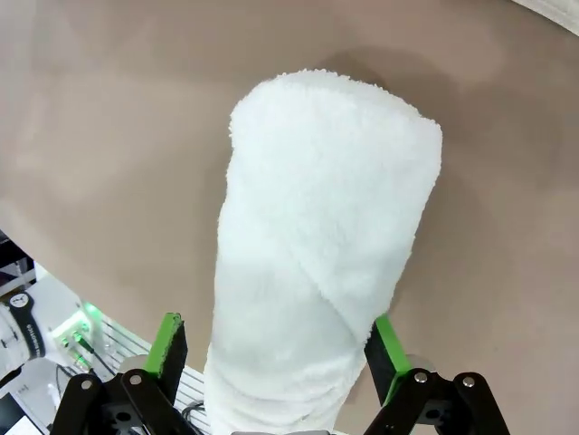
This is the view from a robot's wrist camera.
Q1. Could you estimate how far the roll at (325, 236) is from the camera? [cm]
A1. 10.6 centimetres

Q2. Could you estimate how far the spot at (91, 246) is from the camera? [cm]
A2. 27.7 centimetres

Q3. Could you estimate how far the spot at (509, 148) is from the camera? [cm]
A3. 13.4 centimetres

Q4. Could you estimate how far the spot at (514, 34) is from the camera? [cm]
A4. 11.4 centimetres

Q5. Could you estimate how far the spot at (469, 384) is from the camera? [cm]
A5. 8.8 centimetres

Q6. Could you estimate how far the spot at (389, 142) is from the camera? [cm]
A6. 9.6 centimetres

